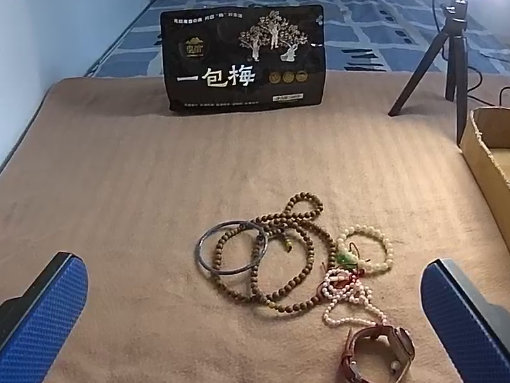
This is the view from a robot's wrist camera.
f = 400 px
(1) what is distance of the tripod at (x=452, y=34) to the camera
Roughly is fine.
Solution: 49 cm.
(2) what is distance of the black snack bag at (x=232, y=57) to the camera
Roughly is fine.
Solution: 57 cm.
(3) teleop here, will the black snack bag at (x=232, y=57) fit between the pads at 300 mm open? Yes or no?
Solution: Yes
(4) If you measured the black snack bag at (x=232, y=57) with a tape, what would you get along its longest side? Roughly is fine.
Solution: It comes to about 23 cm.
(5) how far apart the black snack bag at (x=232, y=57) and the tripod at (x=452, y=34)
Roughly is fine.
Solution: Best guess: 32 cm.
